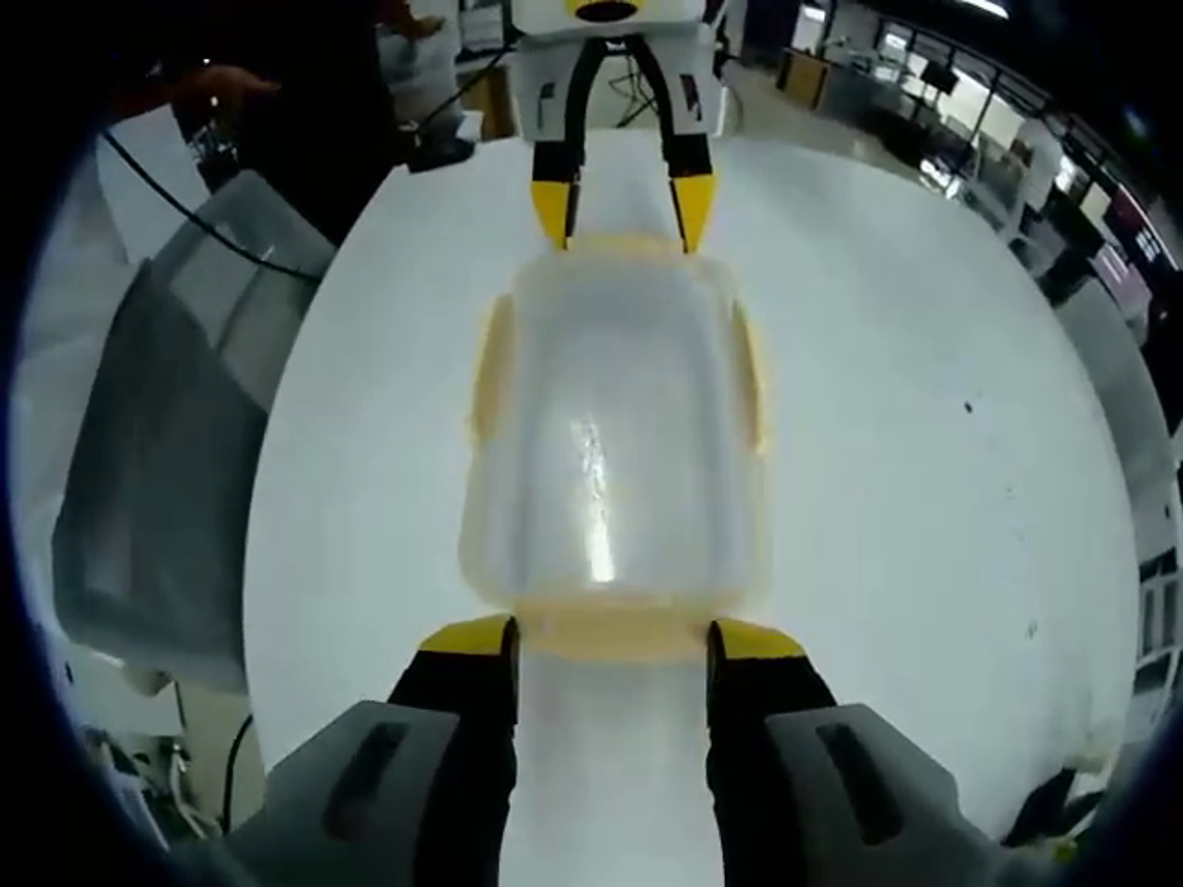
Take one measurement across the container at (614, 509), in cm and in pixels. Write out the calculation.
Physical size ≈ 16.3 cm
Edges: (476, 441), (760, 458)
Size in the image = √((760 - 476)² + (458 - 441)²) = 285 px
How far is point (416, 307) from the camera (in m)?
0.268
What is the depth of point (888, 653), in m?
0.162
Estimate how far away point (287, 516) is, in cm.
19.9
